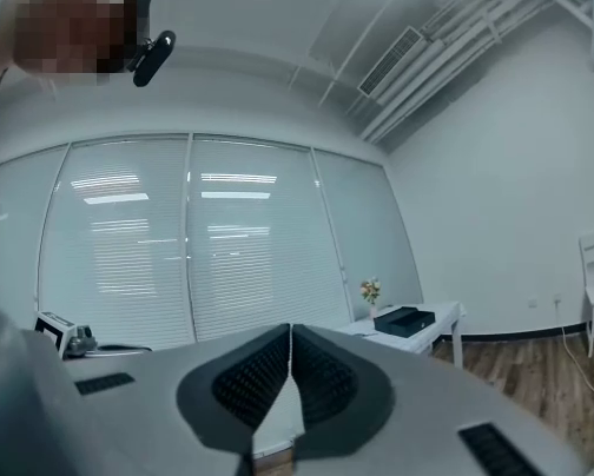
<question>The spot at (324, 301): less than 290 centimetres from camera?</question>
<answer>Yes</answer>
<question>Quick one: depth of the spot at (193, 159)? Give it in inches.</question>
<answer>Maybe 46.0 inches.</answer>
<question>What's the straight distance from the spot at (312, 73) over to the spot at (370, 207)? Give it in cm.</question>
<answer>Roughly 192.5 centimetres in a straight line.</answer>
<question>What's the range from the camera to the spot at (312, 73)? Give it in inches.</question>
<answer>Somewhere near 72.2 inches.</answer>
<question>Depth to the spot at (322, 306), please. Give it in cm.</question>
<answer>About 125.2 centimetres.</answer>
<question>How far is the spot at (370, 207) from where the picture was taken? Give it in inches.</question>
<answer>Roughly 70.7 inches.</answer>
